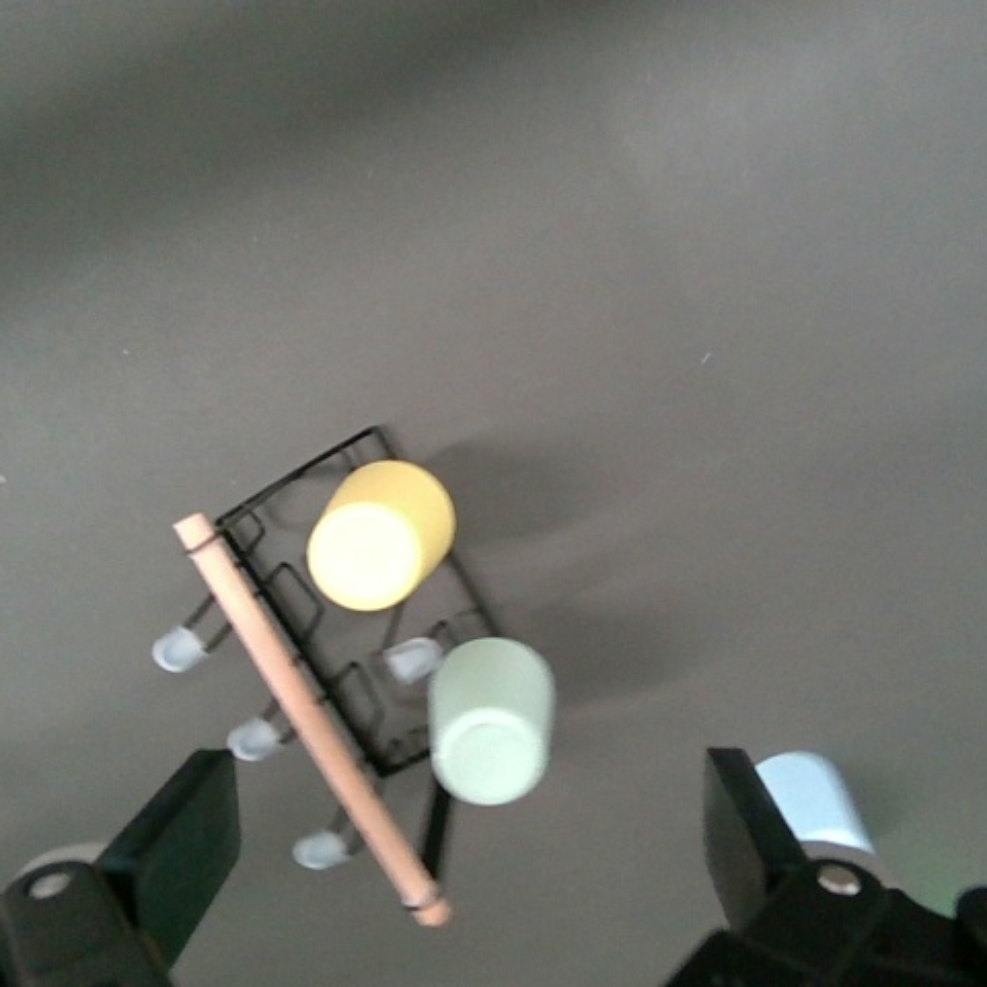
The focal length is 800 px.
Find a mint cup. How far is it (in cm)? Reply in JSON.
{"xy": [492, 720], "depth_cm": 41.9}
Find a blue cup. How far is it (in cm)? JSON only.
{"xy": [809, 800], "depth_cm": 54.3}
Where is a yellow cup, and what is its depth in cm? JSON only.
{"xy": [379, 535], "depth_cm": 40.6}
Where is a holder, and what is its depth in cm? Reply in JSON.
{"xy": [338, 640], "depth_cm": 57.7}
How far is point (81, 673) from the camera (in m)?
0.583
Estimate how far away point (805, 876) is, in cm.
10.8
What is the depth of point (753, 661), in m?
0.578
